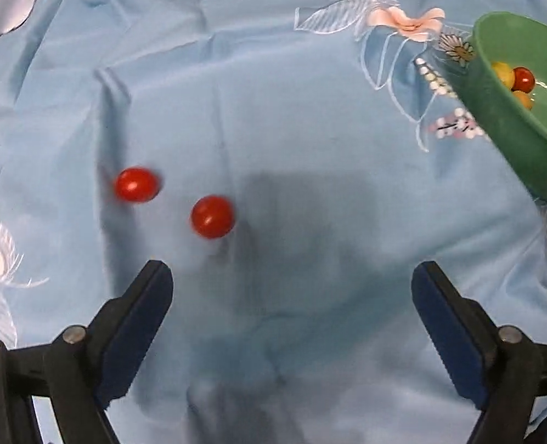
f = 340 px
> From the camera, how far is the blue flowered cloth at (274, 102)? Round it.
27 centimeters.
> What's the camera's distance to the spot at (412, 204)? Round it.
23 centimeters.
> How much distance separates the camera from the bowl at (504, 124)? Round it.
19 centimeters.
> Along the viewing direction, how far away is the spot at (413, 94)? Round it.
26 centimeters.
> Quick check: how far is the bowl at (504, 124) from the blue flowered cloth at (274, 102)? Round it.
19 centimeters.
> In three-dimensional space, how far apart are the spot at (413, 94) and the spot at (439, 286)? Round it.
23 centimeters.
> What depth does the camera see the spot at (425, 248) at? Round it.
21 centimeters.
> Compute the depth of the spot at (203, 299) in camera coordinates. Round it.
20 centimeters.
